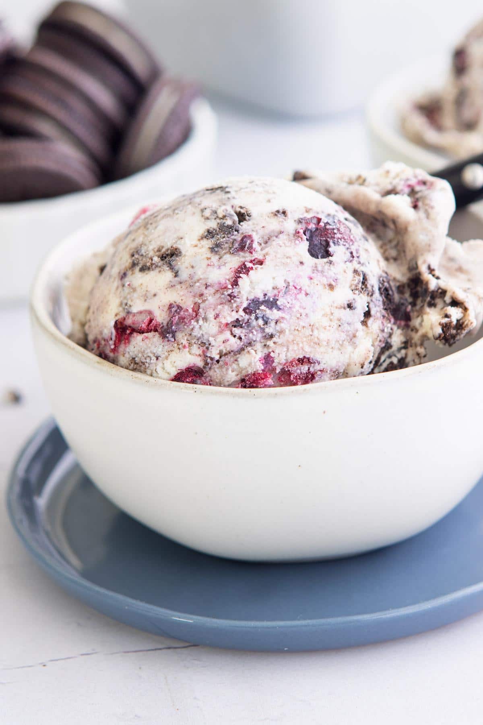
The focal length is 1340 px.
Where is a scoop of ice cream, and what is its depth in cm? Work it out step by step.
Pixel: (243, 291)
Endpoints: (69, 294), (388, 286)
Apparent size = √((388 − 69)² + (294 − 286)²) = 319 px
Physical size ≈ 6.3 cm
Distance from the camera = focal length × physical size / apparent size = 1340 × 6.3 / 319 = 26.5 cm
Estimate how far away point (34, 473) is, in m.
0.294
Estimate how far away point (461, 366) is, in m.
0.253
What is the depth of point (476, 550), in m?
0.269
